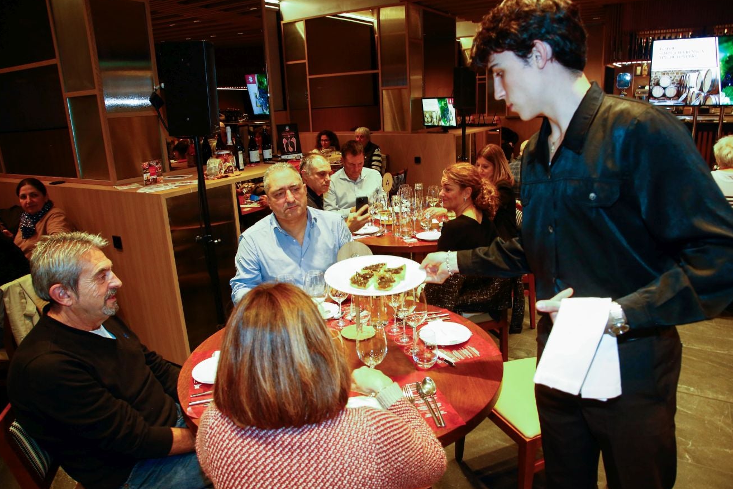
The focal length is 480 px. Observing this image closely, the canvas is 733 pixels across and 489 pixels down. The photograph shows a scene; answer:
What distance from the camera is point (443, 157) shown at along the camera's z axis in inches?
296

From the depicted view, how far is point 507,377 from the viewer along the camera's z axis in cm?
225

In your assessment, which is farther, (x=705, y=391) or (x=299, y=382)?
(x=705, y=391)

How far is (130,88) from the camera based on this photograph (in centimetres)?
355

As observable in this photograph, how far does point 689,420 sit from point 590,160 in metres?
2.46

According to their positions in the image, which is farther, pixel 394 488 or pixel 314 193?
pixel 314 193

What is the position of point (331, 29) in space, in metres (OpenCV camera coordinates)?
(-0.67, -4.11, 9.22)

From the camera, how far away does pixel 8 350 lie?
2.62 metres

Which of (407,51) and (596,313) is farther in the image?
(407,51)

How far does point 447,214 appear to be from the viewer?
4.34 metres

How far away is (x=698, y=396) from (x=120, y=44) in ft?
15.0

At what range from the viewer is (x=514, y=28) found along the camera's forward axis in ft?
3.87

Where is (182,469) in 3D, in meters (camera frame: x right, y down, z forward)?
(-0.70, 0.85, 1.83)

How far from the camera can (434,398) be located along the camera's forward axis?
1.62 metres

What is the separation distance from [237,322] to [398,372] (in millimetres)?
803

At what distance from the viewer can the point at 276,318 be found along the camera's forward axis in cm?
112

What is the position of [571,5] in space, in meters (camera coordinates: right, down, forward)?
(0.52, -0.60, 1.21)

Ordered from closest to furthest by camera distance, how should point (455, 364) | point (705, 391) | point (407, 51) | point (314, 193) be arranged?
point (455, 364) < point (705, 391) < point (314, 193) < point (407, 51)

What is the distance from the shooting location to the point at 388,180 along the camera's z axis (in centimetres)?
482

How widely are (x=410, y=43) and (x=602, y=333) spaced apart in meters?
7.31

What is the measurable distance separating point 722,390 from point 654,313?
8.95ft

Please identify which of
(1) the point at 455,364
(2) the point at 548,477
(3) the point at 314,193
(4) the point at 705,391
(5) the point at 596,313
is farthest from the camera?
(3) the point at 314,193

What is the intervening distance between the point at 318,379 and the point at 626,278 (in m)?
0.81
